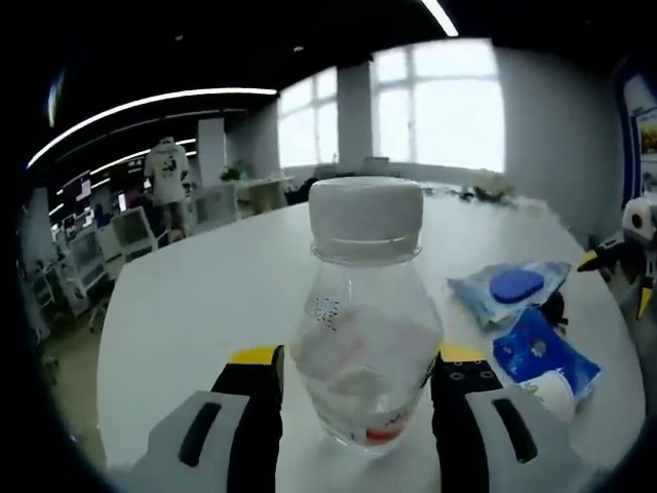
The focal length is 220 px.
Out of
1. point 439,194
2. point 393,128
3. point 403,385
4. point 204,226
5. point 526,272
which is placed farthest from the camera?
point 393,128

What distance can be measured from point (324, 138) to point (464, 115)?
2235mm

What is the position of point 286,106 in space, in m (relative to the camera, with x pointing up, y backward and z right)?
(2.950, -3.521, -1.281)

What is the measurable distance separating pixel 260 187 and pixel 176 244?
9.389 feet

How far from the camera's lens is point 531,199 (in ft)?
3.618

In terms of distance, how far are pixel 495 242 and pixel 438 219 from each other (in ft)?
0.770

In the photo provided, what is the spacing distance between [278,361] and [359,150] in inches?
126.01

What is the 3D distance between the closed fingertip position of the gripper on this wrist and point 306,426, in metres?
0.097

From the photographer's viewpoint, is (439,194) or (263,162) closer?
(439,194)

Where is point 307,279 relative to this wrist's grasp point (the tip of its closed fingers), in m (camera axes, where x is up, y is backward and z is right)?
(0.007, -0.233, -0.069)

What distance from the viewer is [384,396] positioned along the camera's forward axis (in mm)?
68

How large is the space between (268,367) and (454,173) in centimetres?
260.7

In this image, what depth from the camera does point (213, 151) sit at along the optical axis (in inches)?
161.12

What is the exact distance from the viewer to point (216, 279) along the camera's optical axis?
1.181 feet

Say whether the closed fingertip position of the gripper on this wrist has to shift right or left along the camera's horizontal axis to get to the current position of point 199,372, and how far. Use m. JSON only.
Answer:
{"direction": "left", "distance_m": 0.164}

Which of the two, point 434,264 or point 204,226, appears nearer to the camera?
point 434,264

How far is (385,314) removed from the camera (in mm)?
69

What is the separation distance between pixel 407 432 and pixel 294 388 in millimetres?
108

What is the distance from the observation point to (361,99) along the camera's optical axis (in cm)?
255.2

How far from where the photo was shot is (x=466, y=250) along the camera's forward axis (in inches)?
17.48

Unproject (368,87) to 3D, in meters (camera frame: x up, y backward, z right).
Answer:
(2.328, -2.420, 0.241)

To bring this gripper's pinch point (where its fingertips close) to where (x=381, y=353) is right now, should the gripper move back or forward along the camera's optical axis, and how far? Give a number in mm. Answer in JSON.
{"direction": "back", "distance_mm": 57}

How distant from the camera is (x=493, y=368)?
165 millimetres

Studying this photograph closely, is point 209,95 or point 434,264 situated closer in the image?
point 434,264

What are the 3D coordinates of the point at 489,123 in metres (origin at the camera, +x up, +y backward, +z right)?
(1.392, -1.686, 1.484)

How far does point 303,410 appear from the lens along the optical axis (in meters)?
0.149

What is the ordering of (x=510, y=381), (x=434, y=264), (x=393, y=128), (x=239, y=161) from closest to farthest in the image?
(x=510, y=381) → (x=434, y=264) → (x=393, y=128) → (x=239, y=161)
